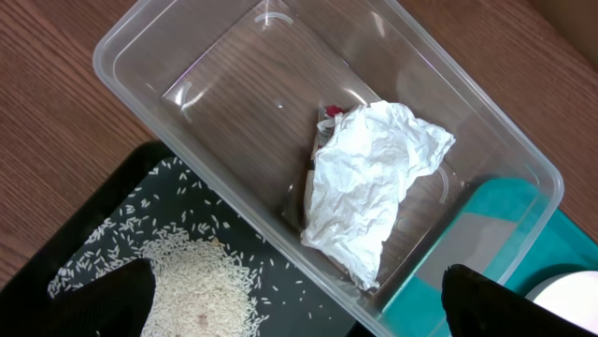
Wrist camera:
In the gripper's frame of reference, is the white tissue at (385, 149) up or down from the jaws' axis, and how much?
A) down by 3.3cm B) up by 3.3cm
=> A
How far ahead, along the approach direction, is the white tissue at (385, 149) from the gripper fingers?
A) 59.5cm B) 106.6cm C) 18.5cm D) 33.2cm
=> C
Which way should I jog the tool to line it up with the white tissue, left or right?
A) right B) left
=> A
